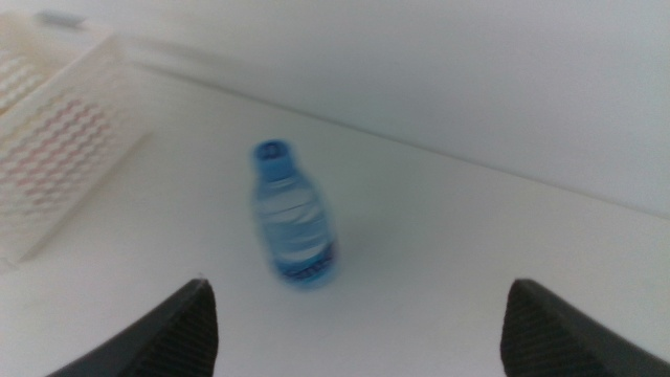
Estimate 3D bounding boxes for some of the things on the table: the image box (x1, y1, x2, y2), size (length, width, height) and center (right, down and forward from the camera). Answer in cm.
- blue plastic bottle: [252, 140, 336, 287], [5.5, 3.8, 16.2], [-3.2, 3.8, 39.7] cm

